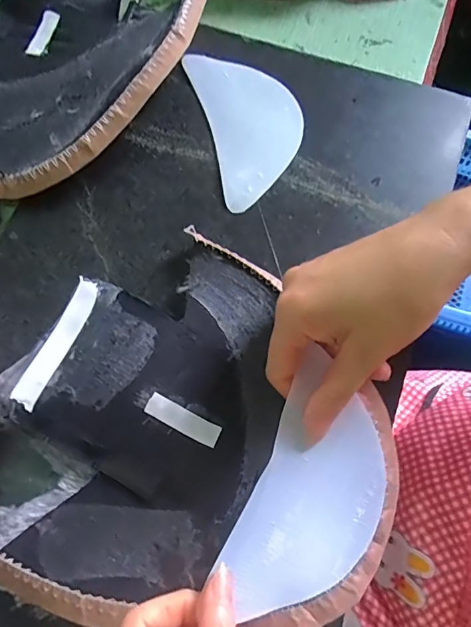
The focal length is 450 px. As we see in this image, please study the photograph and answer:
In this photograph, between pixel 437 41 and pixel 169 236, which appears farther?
pixel 437 41

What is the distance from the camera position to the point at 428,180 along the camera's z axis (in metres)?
0.337

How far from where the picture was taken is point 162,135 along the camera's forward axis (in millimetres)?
354

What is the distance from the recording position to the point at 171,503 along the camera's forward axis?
0.836 feet

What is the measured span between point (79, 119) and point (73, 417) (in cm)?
21.1

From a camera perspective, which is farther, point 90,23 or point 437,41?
point 437,41

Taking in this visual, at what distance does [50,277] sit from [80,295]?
0.064 metres

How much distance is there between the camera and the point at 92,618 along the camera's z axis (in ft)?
0.768

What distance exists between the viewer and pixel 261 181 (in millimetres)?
338

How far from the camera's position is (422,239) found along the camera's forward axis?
8.51 inches

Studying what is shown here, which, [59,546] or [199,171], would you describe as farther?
[199,171]

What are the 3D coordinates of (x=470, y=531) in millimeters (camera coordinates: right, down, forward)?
(160, 149, 309)

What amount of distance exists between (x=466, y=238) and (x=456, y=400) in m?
0.225

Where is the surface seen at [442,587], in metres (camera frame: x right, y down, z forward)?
(0.146, 0.194, 0.320)

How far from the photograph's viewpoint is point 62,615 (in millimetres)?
235

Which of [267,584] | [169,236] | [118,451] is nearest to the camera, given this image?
[267,584]

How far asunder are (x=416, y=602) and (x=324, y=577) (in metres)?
0.131

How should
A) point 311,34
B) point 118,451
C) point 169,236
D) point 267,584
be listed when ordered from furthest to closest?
point 311,34
point 169,236
point 118,451
point 267,584

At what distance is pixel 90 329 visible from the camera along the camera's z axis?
0.264 meters

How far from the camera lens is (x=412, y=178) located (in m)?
0.337

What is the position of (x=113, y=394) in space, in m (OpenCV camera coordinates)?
(-0.070, 0.047, 0.260)

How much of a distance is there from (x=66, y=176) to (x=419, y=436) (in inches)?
13.42

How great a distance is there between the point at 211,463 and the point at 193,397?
0.039m
